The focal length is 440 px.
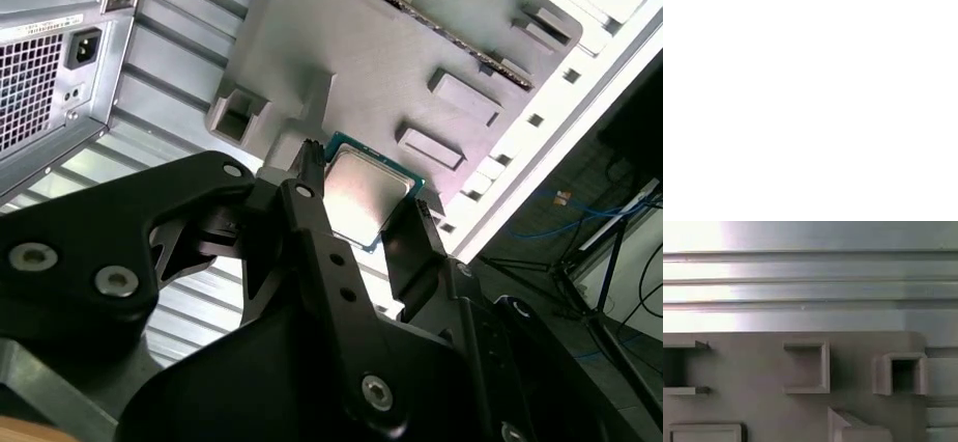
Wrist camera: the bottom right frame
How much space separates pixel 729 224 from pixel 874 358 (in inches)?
6.25

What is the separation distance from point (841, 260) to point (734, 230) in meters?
0.090

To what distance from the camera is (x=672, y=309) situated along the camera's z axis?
354 mm

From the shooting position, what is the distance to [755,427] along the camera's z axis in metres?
0.337

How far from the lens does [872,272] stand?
0.359m

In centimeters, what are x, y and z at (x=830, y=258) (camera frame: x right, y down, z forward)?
(1.6, -5.9, 36.0)

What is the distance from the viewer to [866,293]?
35.7 centimetres

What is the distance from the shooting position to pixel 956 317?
357mm

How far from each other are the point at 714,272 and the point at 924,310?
173 mm

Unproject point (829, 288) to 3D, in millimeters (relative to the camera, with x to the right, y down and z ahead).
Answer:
(15, -34, 357)

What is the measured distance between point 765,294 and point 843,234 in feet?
0.263

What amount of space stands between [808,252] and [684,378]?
141 millimetres

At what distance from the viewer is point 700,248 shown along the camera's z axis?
0.358 metres

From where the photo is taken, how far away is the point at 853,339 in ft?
1.138

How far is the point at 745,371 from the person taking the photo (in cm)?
34.2

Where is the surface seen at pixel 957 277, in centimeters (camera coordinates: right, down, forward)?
(12.0, -4.4, 36.1)

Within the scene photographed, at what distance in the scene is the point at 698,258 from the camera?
0.358 m

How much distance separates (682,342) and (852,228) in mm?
164
